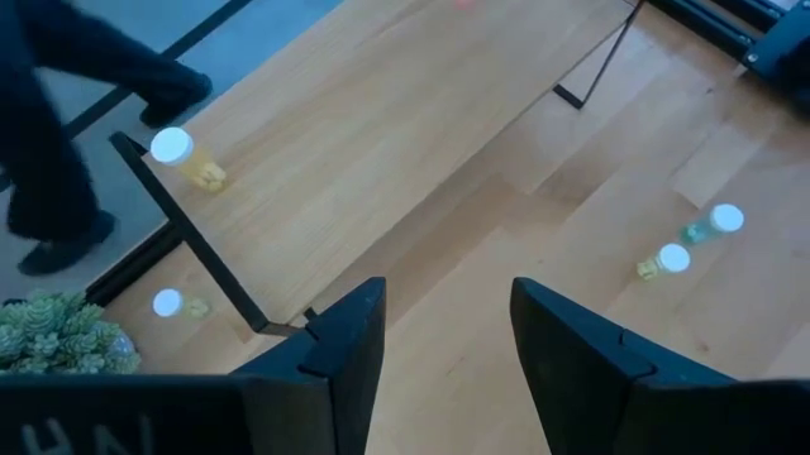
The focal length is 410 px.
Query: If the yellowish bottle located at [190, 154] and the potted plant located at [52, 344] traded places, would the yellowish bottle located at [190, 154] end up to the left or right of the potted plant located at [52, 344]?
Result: left
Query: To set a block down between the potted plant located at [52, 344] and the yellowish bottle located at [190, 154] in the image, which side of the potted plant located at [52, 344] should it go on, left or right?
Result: right
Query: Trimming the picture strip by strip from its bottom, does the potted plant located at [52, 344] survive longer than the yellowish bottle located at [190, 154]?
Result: no
